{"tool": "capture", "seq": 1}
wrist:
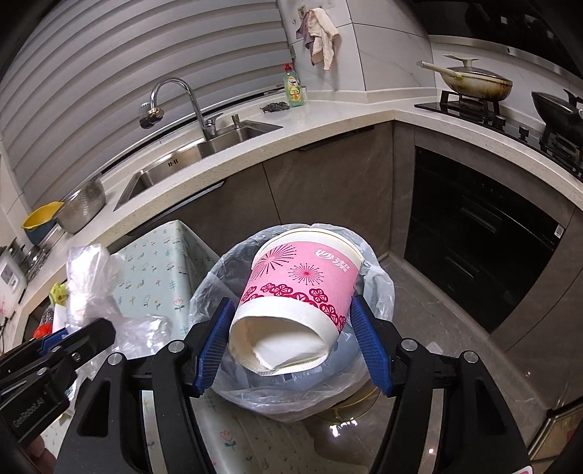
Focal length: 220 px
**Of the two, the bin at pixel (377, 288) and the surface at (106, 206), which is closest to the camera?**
the bin at pixel (377, 288)

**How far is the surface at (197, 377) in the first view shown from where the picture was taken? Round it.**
about 6 cm

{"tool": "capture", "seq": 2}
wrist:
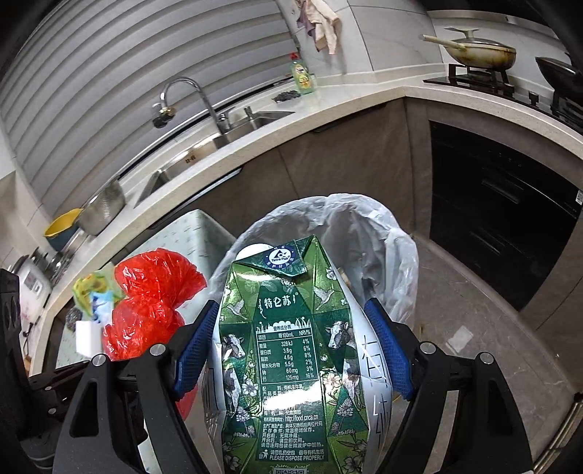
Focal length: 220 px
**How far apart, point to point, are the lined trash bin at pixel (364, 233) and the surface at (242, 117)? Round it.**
about 93 cm

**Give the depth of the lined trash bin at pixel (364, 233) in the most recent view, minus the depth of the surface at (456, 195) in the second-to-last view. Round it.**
-30 cm

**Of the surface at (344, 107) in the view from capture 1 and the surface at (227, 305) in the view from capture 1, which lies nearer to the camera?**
the surface at (227, 305) in the view from capture 1

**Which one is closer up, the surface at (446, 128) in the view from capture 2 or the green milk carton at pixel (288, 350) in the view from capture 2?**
the green milk carton at pixel (288, 350) in the view from capture 2

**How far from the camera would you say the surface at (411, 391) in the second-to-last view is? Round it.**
about 5 cm

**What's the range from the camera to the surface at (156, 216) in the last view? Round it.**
about 50 cm

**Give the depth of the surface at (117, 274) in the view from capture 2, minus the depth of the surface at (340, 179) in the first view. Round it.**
-56 cm

